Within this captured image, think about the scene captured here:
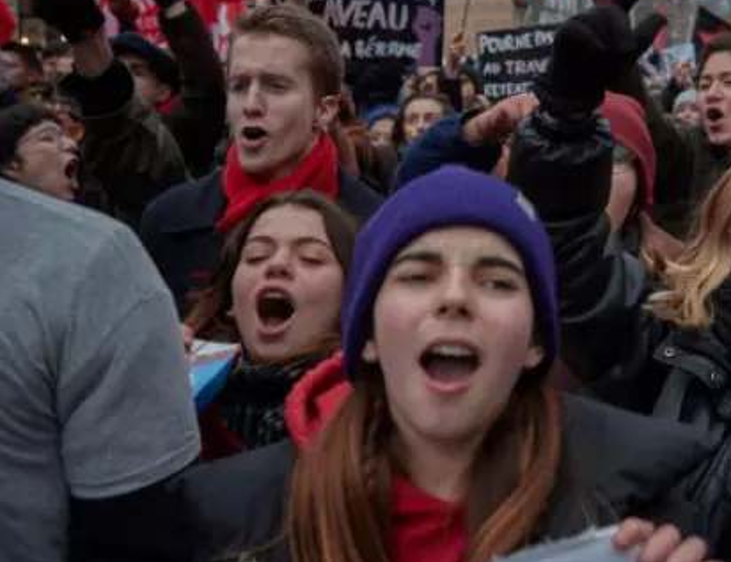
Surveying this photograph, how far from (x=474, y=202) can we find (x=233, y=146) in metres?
1.79

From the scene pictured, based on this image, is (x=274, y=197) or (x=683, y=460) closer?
(x=683, y=460)

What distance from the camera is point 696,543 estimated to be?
1697mm

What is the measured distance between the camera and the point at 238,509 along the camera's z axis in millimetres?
1998

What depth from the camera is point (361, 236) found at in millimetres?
2222

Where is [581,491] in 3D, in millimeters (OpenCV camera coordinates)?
(313, 306, 1920)

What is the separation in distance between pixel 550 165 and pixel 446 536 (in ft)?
2.72

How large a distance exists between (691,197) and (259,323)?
2.76 meters

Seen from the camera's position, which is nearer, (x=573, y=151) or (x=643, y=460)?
(x=643, y=460)

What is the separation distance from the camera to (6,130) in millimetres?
3802

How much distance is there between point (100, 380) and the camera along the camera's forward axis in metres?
1.65

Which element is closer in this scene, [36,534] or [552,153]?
[36,534]

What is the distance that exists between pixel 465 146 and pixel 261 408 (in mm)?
759

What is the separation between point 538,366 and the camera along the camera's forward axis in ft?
6.83

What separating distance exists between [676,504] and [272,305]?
1.14 metres

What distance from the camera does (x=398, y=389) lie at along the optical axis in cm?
201

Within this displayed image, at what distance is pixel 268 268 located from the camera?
2.87 m

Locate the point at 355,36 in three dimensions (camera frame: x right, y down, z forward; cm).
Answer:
(-4, -108, 579)

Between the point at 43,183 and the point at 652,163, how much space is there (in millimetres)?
1723

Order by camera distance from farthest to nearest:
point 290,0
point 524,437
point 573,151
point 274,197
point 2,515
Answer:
point 290,0 → point 274,197 → point 573,151 → point 524,437 → point 2,515

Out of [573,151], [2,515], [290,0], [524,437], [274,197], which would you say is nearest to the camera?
[2,515]

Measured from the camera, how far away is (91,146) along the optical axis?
4.21 m

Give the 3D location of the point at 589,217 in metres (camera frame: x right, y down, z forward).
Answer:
(0.44, -0.12, 2.56)
